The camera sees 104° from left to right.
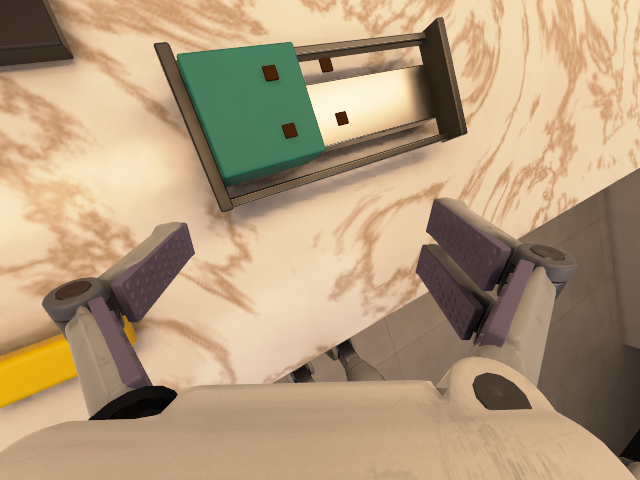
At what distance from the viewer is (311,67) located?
261 mm

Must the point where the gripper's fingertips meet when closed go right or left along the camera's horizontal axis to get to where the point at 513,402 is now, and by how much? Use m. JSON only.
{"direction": "right", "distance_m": 0.035}

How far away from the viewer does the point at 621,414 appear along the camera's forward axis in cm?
263.7

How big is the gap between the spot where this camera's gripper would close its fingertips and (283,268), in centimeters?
13.7

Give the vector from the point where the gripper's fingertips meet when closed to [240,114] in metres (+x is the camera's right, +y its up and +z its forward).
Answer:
(-0.049, 0.084, 0.039)

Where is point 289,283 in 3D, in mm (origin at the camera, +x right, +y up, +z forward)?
(-32, -46, 263)

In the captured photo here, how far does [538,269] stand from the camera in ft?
0.234

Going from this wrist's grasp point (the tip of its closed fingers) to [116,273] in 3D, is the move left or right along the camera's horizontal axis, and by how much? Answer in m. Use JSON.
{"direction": "left", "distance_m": 0.066}

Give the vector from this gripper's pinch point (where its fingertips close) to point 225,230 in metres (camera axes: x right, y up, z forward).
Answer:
(-0.084, 0.008, 0.107)

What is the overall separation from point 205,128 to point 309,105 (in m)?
0.077

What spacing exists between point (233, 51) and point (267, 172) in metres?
0.081

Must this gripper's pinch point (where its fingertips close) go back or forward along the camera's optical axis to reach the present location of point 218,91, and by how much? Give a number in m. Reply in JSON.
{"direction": "forward", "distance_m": 0.034}

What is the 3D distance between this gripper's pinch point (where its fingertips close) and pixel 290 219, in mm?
134

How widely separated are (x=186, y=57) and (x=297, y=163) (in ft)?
0.321

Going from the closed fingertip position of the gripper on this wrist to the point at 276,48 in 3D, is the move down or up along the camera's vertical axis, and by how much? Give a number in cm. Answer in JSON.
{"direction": "up", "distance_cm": 13.4}

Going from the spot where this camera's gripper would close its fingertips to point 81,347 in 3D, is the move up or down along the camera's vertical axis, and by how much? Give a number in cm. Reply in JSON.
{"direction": "down", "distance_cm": 2.9}

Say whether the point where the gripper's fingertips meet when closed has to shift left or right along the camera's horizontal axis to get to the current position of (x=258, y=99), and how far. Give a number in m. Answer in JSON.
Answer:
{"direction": "left", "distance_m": 0.037}

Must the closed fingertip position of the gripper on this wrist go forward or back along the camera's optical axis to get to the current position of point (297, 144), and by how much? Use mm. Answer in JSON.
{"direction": "forward", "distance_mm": 55}

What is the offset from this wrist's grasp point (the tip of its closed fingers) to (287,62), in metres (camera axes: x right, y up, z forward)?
(-0.018, 0.127, 0.050)

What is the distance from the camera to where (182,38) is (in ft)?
0.711
